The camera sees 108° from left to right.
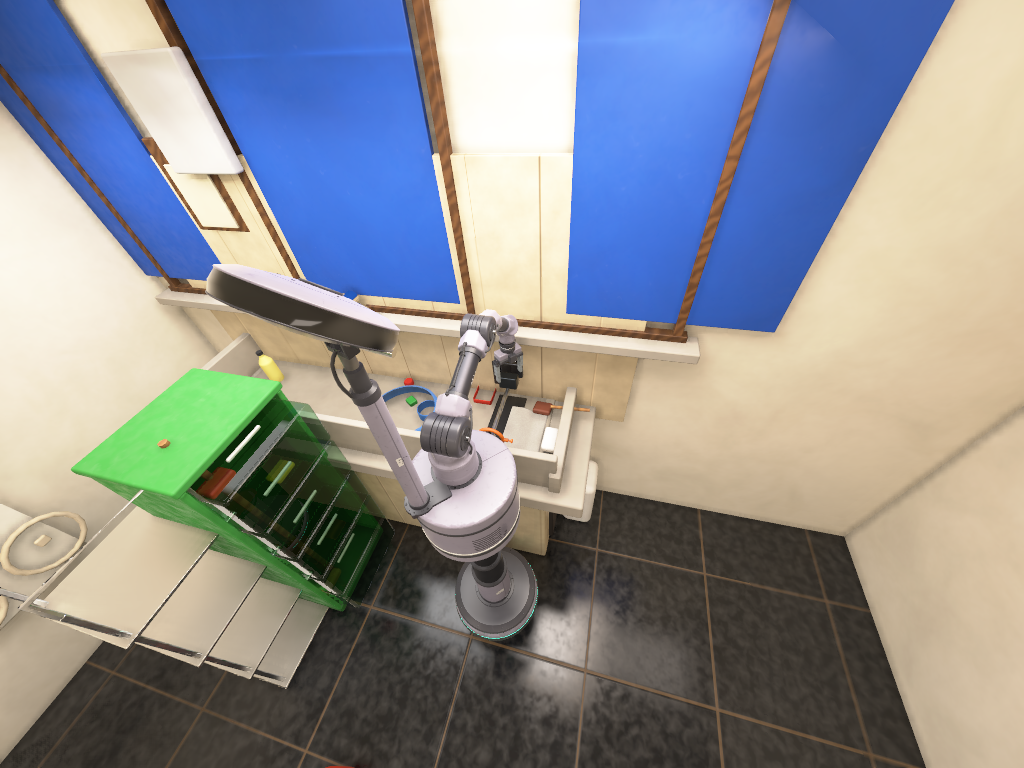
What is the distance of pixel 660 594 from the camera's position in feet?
6.786

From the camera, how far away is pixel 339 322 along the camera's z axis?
50.6 centimetres

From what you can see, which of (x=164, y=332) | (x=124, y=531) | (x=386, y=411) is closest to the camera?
(x=386, y=411)

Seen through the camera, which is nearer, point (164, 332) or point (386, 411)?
point (386, 411)

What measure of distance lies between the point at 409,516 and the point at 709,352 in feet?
6.269

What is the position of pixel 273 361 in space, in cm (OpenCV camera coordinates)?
(-135.0, -12.7, 212.2)

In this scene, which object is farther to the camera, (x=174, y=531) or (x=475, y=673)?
(x=475, y=673)

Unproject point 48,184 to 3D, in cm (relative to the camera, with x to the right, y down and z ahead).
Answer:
(-205.4, -88.4, 166.1)

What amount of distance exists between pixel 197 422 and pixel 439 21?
1.490 m

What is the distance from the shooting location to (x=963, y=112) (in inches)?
35.63

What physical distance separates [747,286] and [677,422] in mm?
803

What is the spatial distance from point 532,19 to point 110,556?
2230 mm

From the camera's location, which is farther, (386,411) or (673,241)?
(673,241)

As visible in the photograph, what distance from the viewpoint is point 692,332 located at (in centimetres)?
151.0

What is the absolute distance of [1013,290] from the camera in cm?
113.7

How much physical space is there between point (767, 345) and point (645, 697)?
66.94 inches

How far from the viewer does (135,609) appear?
1.239 metres

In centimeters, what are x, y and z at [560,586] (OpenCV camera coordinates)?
(27.5, 115.0, 212.9)

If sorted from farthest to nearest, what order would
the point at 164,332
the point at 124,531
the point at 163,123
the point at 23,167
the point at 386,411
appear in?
the point at 164,332
the point at 23,167
the point at 124,531
the point at 163,123
the point at 386,411

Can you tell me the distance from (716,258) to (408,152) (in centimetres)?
108.8

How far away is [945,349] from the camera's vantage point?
1310mm

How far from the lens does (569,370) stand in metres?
1.777

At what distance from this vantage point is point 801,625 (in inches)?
75.90
